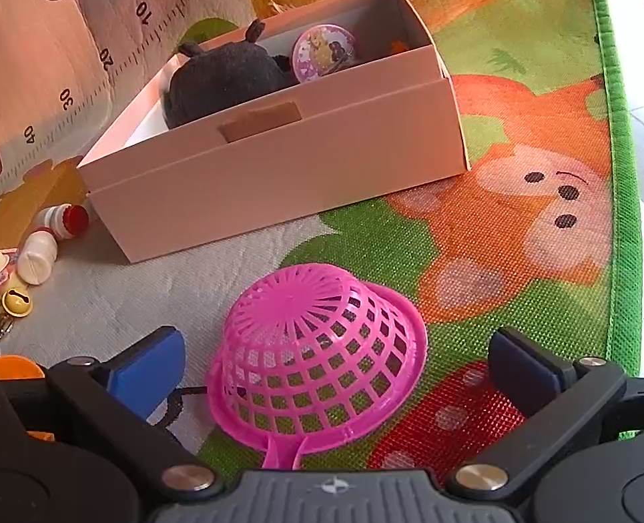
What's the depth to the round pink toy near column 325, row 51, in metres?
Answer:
It's roughly 0.334 metres from the lens.
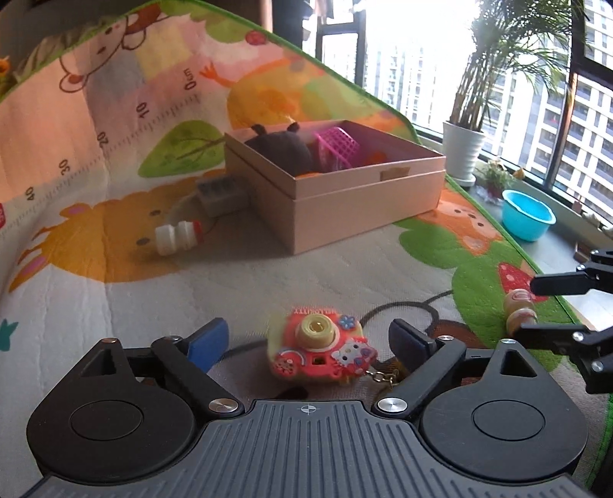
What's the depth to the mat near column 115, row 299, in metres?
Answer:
It's roughly 0.186 metres from the lens.
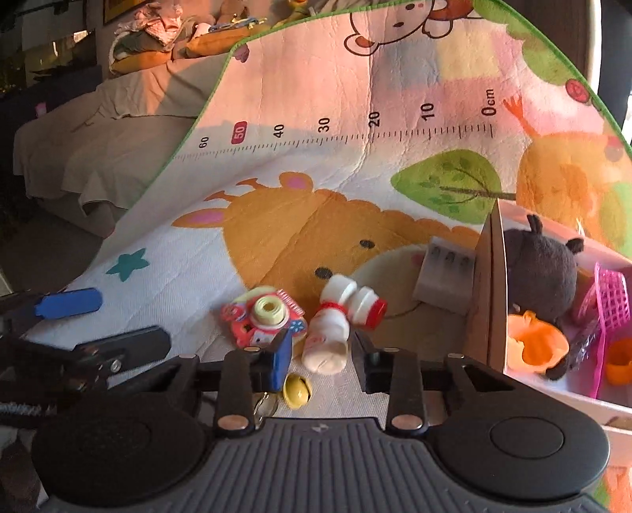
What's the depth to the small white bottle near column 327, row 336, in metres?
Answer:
It's roughly 0.165 metres from the lens.
